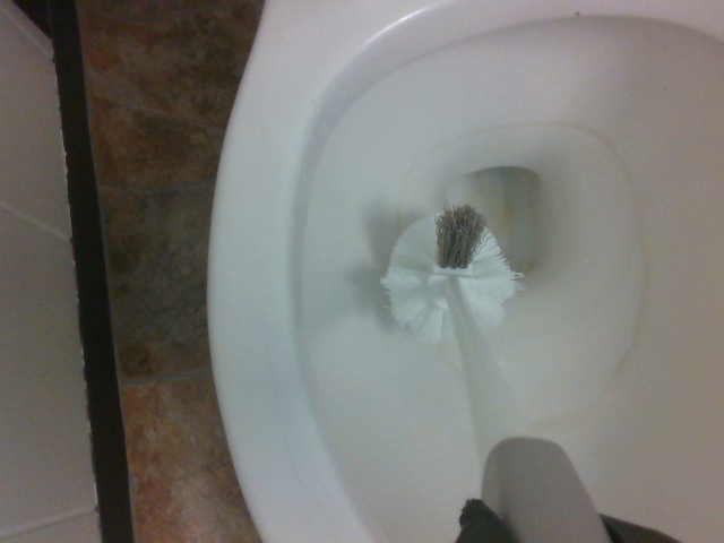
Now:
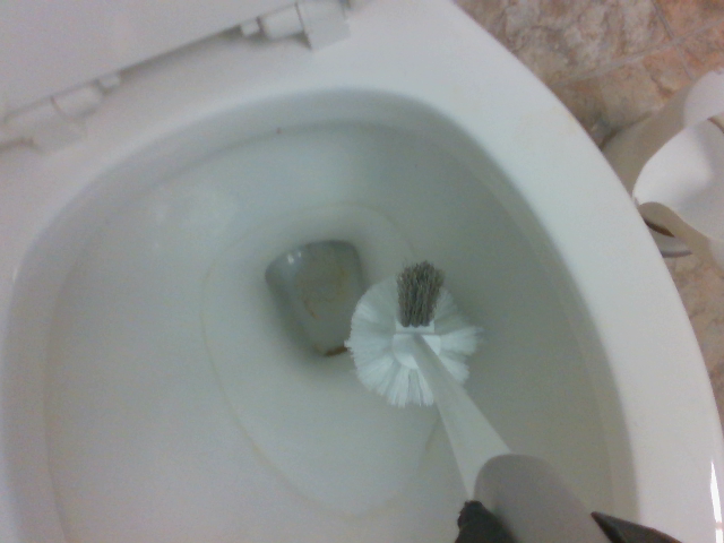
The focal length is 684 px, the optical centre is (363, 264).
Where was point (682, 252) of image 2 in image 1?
out of view
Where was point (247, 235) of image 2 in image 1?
[454, 140]
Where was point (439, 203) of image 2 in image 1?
[698, 122]
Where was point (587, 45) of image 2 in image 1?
out of view
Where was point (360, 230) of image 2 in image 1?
[560, 158]
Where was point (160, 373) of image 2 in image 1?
[370, 251]
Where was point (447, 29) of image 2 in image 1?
out of view
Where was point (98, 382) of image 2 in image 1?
[334, 238]
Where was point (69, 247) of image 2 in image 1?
[356, 85]
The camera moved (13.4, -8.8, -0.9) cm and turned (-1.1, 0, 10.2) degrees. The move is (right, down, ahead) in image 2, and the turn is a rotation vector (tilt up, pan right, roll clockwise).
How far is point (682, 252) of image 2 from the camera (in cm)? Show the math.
In image 1: out of view, so can't triangulate
Depth by eye ≈ 66.1 cm
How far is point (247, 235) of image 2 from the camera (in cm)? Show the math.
In image 1: (454, 140)
Lens distortion: small
With the camera's turn undone = (454, 140) rotated by (1.1, 0, -10.2) degrees = (430, 112)
Parallax in x = 430 - 247 = 183 px
Pixels from centre = 430 - 363 = 67 px
Depth = (focal length · move right - pixels from centre · move ahead) / parallax = (684 · 13.4 - 67 · (-0.9)) / 183 = (9165.6 - (-60.3)) / 183 = 9225.9 / 183 = 50.4 cm
